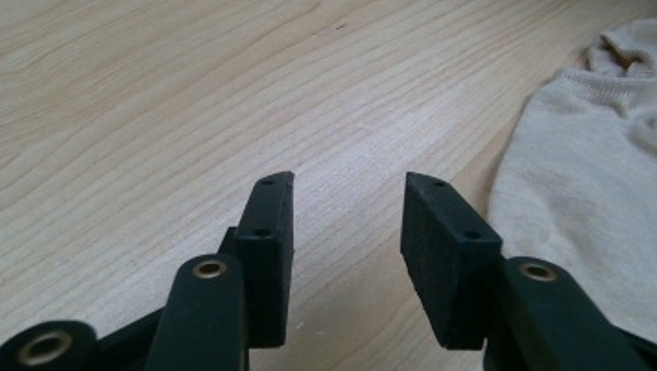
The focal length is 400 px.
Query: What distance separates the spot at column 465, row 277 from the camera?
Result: That's 7.4 cm.
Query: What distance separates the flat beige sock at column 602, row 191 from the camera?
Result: That's 16.0 cm.
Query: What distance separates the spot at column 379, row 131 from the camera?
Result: That's 17.1 cm.
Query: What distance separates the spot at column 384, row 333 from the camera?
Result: That's 13.2 cm.
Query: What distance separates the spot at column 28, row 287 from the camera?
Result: That's 13.3 cm.
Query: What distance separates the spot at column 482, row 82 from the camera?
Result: That's 18.7 cm.
